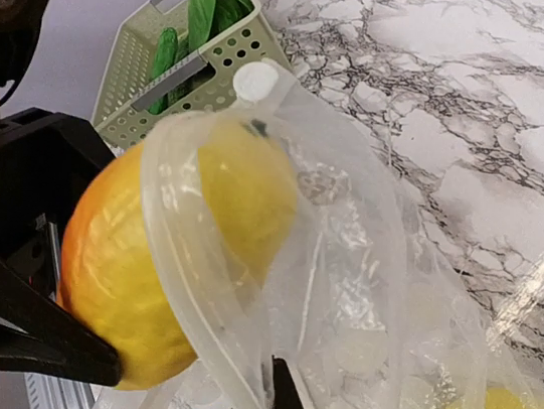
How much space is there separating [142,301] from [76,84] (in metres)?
0.614

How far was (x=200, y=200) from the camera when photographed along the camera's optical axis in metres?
0.073

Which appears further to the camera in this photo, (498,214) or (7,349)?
(498,214)

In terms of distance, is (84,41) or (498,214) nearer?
(498,214)

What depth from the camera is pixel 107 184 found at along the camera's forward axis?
7.4 cm

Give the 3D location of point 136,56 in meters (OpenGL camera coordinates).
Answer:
(-0.203, 0.223, -0.463)

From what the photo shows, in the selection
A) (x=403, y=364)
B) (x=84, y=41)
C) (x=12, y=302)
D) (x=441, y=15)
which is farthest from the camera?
(x=84, y=41)

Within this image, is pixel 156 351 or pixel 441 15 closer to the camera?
pixel 156 351

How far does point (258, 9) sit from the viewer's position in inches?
10.01

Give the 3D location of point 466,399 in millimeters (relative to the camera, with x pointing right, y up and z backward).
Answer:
(106, -105, -148)

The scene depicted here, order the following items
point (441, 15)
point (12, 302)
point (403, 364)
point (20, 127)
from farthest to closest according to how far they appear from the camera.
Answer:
point (441, 15) > point (403, 364) > point (20, 127) > point (12, 302)

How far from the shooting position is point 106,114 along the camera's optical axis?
0.348 meters

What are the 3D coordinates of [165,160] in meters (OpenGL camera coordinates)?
(-0.023, 0.010, -0.073)

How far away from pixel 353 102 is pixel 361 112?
0.014 meters

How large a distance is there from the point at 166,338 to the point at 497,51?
30.2cm

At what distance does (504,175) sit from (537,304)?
8.4 centimetres

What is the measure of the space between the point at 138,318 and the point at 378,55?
11.56 inches

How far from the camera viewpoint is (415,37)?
0.273 m

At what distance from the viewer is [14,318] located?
0.070 m

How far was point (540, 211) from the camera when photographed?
16.8 cm

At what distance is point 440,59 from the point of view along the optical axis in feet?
0.819

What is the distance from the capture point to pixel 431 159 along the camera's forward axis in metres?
0.220
